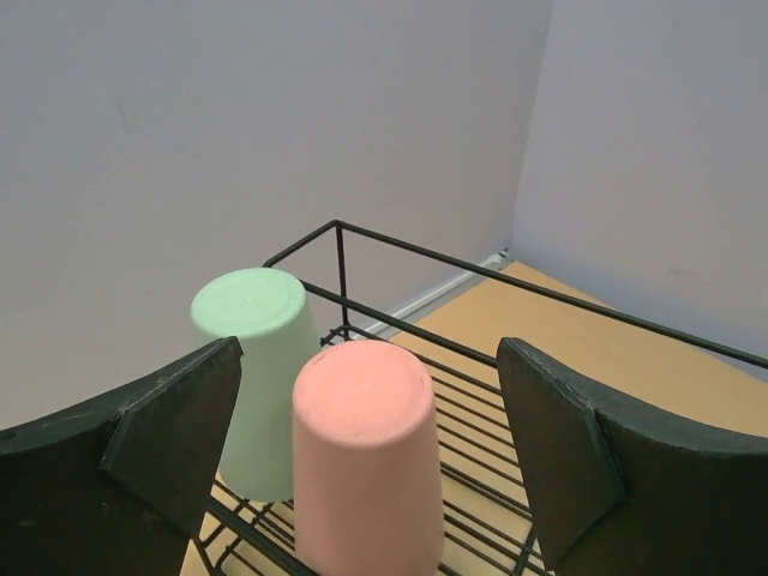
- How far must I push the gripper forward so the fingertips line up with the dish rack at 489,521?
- 0.024 m
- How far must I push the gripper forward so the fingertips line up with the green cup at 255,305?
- 0.068 m
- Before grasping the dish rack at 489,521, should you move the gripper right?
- Yes
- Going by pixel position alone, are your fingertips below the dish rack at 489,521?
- No
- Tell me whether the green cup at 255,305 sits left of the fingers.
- Yes
